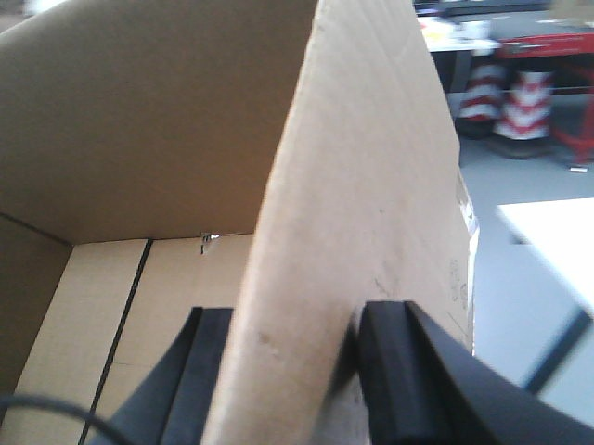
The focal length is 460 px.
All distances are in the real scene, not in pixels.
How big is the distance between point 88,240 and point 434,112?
0.341 meters

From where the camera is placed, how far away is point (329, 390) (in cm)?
9.8

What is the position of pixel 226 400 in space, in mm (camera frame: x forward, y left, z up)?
(71, 11, -30)

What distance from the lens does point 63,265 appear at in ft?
1.470

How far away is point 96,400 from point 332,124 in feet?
1.142

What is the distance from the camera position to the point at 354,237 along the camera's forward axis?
11.6cm

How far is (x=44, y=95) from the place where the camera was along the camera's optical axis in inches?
10.05

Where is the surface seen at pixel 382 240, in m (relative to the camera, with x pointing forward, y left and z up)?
(0.132, -0.025, -0.010)

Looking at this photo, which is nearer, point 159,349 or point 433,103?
point 433,103

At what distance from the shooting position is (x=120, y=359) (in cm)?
38.1

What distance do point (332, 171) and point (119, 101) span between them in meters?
0.169

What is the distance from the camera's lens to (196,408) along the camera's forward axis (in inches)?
2.96

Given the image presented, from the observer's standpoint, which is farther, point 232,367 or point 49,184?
point 49,184

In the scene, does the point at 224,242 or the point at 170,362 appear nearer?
the point at 170,362

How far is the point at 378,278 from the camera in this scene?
0.127 m

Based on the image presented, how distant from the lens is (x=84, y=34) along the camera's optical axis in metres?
0.211

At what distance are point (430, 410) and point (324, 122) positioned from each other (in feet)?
0.211

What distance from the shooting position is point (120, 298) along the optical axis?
16.24 inches

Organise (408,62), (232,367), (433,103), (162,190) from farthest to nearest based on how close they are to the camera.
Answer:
1. (162,190)
2. (433,103)
3. (408,62)
4. (232,367)

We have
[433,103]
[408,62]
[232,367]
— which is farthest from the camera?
[433,103]

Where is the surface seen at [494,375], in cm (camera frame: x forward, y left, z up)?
(7.7, -3.3, -2.8)

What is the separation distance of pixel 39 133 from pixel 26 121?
0.011 metres

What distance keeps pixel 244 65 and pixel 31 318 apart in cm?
34.6
